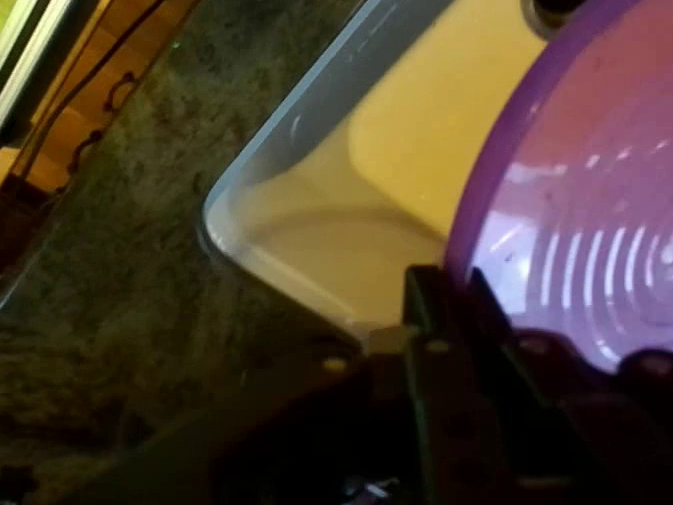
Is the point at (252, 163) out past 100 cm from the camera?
No.
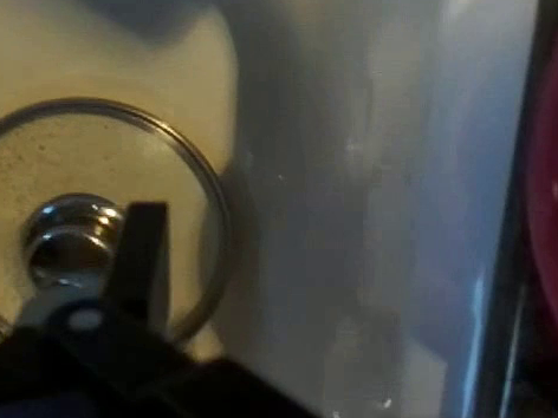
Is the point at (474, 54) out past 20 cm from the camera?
Yes.
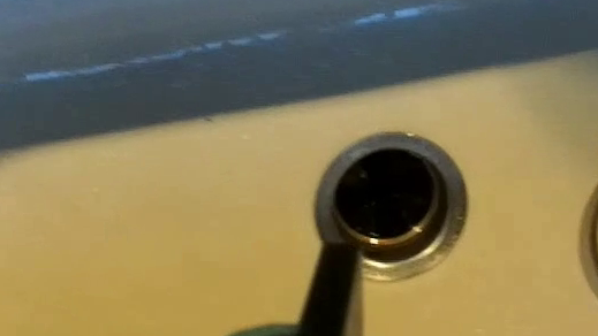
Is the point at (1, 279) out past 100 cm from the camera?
No.
